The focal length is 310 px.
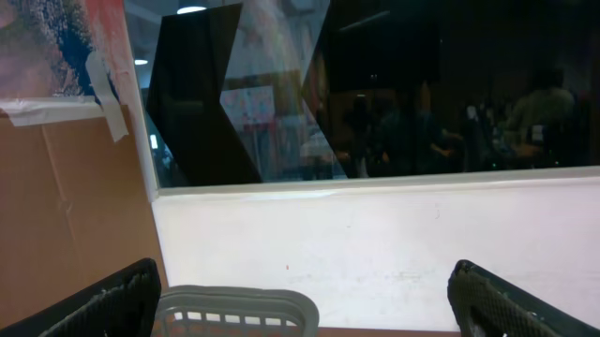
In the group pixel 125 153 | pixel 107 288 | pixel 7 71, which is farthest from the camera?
pixel 125 153

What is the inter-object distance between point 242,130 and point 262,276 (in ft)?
1.236

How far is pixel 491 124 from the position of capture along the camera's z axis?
2.085 feet

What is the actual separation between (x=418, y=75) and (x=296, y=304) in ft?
1.683

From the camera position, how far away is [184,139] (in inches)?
30.95

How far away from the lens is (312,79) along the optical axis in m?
0.690

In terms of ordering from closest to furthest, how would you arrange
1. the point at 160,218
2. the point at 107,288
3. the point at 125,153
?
the point at 107,288 < the point at 125,153 < the point at 160,218

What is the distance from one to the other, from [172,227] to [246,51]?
49.1 cm

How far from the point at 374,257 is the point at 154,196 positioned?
0.580 m

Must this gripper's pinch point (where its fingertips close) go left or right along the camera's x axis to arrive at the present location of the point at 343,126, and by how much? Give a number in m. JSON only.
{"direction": "right", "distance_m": 0.096}

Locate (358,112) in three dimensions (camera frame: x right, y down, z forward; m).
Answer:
(0.127, -0.127, 0.686)

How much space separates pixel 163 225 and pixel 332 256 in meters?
0.451

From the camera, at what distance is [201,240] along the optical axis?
79.6cm

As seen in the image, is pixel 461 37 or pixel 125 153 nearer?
pixel 461 37

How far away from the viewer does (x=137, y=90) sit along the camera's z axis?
75.4 cm

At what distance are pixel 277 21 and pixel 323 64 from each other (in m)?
0.143

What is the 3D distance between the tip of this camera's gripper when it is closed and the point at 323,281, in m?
0.705

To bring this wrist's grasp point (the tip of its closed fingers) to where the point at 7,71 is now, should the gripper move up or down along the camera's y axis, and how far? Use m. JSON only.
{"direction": "up", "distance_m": 0.190}

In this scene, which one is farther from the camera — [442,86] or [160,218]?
[160,218]

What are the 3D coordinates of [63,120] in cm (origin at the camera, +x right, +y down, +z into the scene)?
(-44.6, -9.2, 56.2)

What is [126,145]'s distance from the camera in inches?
27.94

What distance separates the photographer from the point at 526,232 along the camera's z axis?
25.22 inches

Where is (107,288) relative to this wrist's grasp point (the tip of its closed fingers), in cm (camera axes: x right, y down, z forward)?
(-4.8, -0.4, -1.9)

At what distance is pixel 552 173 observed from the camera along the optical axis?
0.617 metres

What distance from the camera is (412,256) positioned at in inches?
27.41

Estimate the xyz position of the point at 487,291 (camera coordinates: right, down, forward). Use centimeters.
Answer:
(4.7, 3.1, 7.6)

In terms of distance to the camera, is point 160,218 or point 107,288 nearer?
point 107,288
